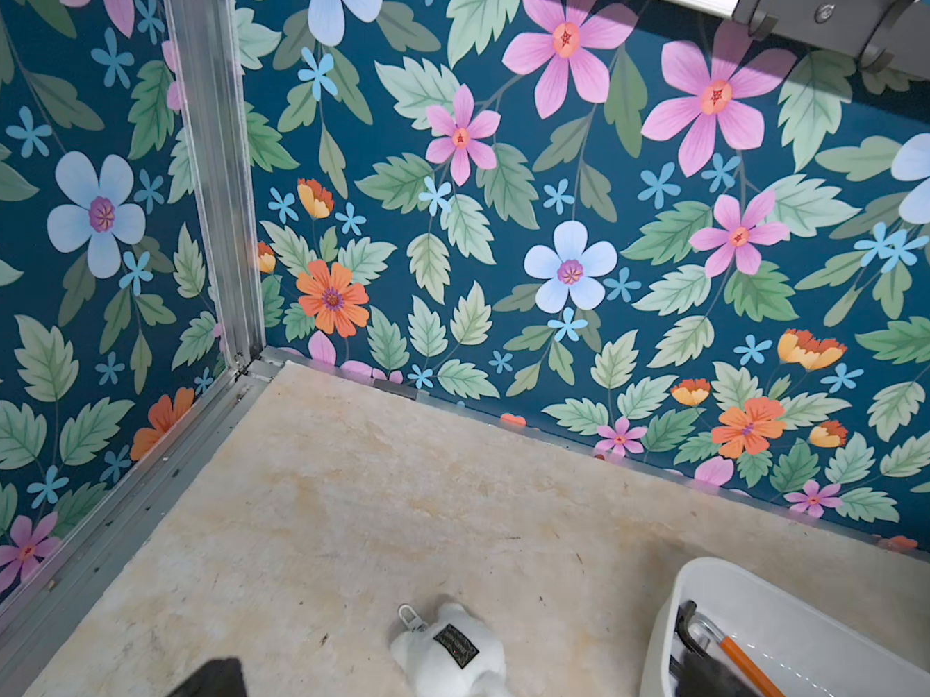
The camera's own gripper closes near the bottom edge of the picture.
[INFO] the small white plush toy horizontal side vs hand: left
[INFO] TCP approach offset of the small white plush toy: 157mm
